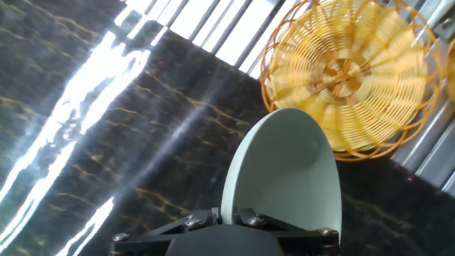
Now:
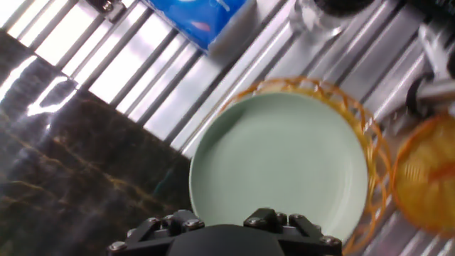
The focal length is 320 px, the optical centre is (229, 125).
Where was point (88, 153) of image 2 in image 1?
[174, 80]
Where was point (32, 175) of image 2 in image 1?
[131, 101]
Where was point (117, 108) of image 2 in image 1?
[193, 41]
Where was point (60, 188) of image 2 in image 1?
[154, 110]
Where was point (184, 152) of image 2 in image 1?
[252, 72]
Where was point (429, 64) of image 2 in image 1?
out of view
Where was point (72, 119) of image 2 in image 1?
[159, 53]
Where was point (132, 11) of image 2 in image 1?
out of view
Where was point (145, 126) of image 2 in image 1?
[218, 54]
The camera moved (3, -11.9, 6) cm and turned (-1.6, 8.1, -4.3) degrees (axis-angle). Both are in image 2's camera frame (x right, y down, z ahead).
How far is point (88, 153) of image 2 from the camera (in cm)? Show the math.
Same point in image 1: (174, 80)
Lens distortion: small
Corrected for the turn = (174, 80) rotated by (1.6, -8.1, 4.3) degrees = (130, 63)
Parallax in y = 63 - 153 = -90 px
Pixels from centre = 63 - 125 = -62 px
Depth = (focal length · move down - pixels from centre · move ahead) / parallax = (320 · (-11.9) - (-62) · 6) / (-90) = (-3808 - (-372)) / (-90) = -3436 / (-90) = 38.2 cm
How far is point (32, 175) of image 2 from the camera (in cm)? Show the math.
Same point in image 1: (131, 101)
Lens distortion: small
Corrected for the turn = (131, 101) rotated by (1.6, -8.1, 4.3) degrees = (81, 81)
Parallax in y = 81 - 175 = -94 px
Pixels from centre = 81 - 125 = -44 px
Depth = (focal length · move down - pixels from centre · move ahead) / parallax = (320 · (-11.9) - (-44) · 6) / (-94) = (-3808 - (-264)) / (-94) = -3544 / (-94) = 37.7 cm
